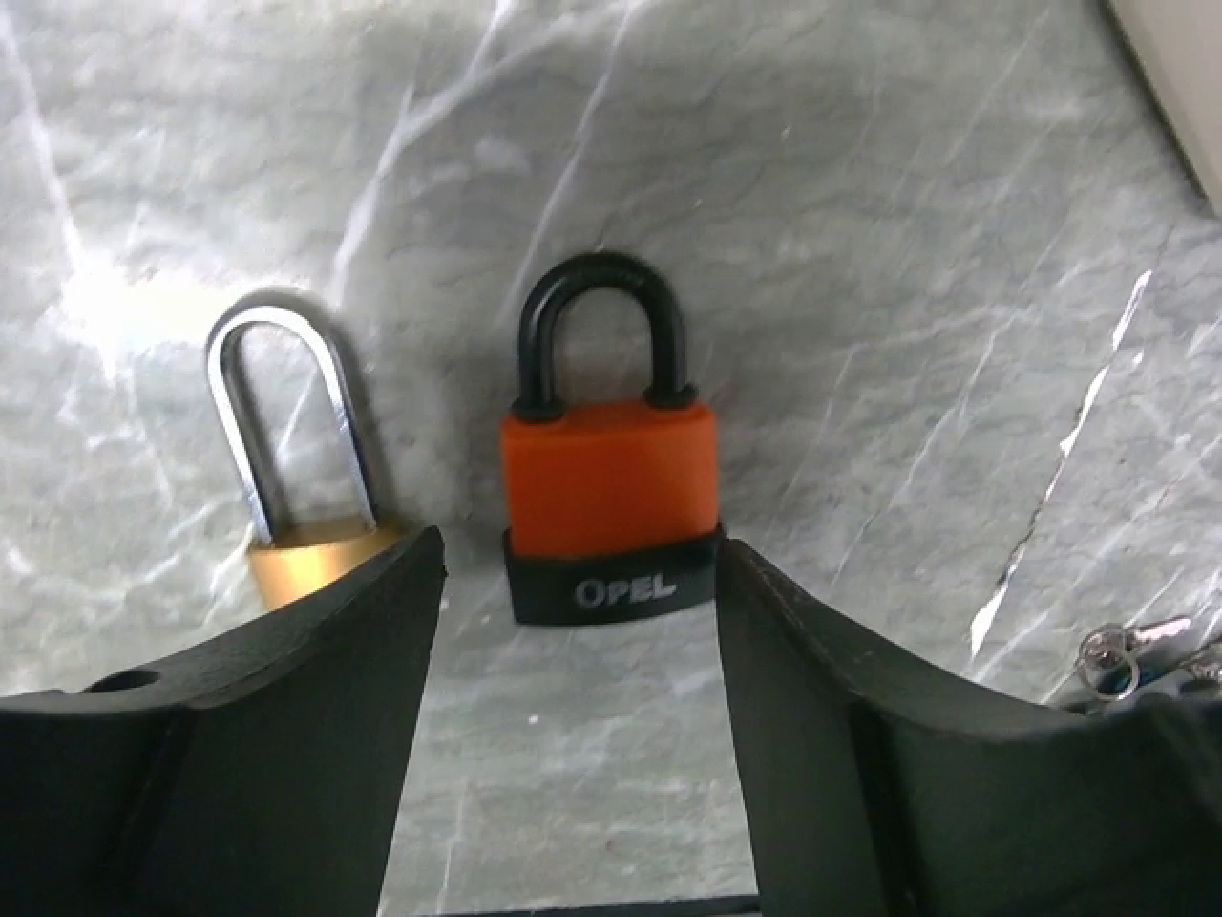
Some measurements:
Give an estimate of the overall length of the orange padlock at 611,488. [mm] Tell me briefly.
End to end, the orange padlock at 611,488 spans about 73 mm.

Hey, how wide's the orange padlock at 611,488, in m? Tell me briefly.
From the image, the width of the orange padlock at 611,488 is estimated at 0.042 m.

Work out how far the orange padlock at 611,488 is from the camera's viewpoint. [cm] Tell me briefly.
In camera coordinates, the orange padlock at 611,488 has a depth of 14.4 cm.

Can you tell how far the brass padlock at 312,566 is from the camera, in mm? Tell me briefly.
Relative to the camera, the brass padlock at 312,566 sits at a depth of 149 mm.

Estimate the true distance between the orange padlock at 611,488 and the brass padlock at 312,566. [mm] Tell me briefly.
Going straight from the orange padlock at 611,488 to the brass padlock at 312,566 covers 62 mm.

